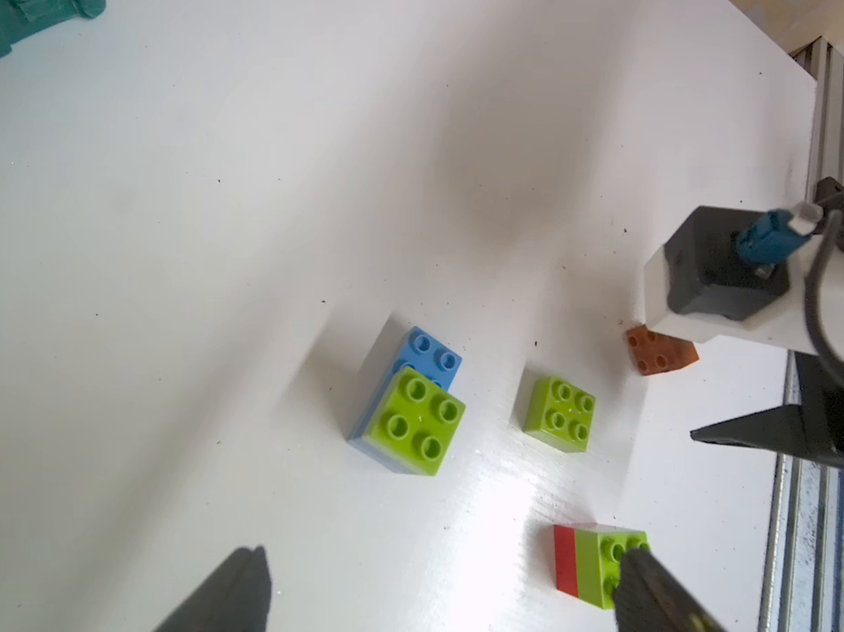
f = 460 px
**Question:** Measuring in pixels up from the bottom edge of the photo, is the red lego brick seen at column 565, row 543 at a lesser height than the blue brick seen at column 424, row 352?
**Answer:** Yes

**Question:** Suppose a hand passes sideways just in front of the lens, blocking the lime square brick seen at column 561, row 409 earlier than the blue brick seen at column 424, row 352. From which side, right or left, did it enter?
**Answer:** Right

**Question:** After a 180-degree roll of the camera about its lens axis, is the blue brick seen at column 424, row 352 pictured to the left or right of the red lego brick seen at column 565, row 543?
**Answer:** Right

**Question:** Calling sorted(objects, key=lambda o: o.y) on pixel coordinates with y pointing down, which is last, the red lego brick seen at column 565, row 543 or the lime square brick seen at column 561, row 409?
**Answer:** The red lego brick

